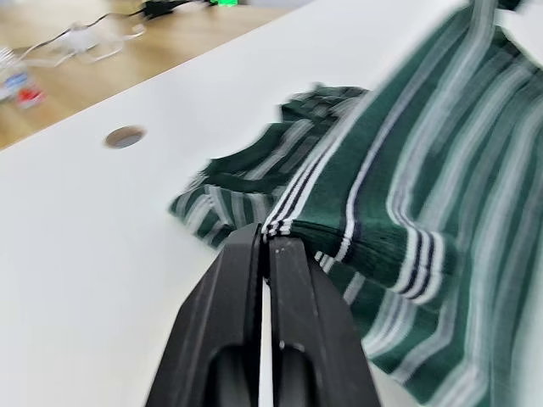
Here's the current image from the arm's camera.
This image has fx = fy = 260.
Input: What's the z-distance of point column 282, row 250 from the camera? (Unit: cm)
Output: 7.3
Input: Quick one: point column 507, row 379 nearer the lens than point column 507, row 198? Yes or no?
Output: Yes
Input: Estimate how far from the lens point column 311, row 228 is. (Unit: cm)
Output: 8.5
